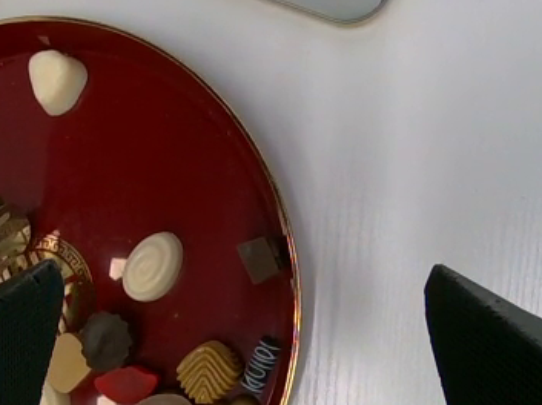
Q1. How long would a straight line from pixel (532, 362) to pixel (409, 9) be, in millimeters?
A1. 242mm

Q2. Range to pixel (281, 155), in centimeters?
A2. 31.0cm

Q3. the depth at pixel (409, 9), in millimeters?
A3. 303mm

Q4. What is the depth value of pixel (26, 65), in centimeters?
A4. 34.0cm

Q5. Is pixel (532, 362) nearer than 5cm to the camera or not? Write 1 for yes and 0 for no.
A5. 0

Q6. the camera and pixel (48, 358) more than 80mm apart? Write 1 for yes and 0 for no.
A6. 1

